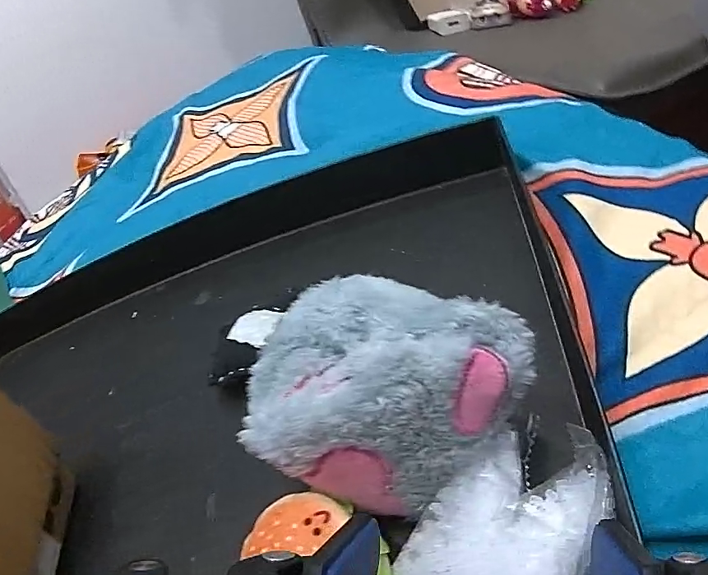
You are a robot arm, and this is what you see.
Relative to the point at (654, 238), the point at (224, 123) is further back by 31.6 centimetres.
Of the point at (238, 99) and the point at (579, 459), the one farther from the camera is the point at (238, 99).
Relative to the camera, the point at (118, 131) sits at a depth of 150.9 centimetres.
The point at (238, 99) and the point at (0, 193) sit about 176.4 centimetres from each other.
